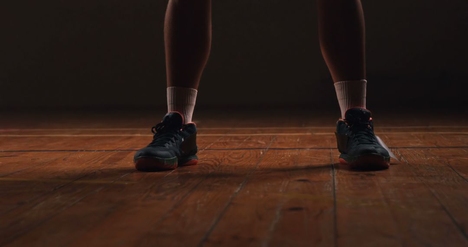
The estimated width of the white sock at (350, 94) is 0.3 ft.
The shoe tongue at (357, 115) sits 6.1 ft from the camera.
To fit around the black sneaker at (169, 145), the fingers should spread 0.4 ft.
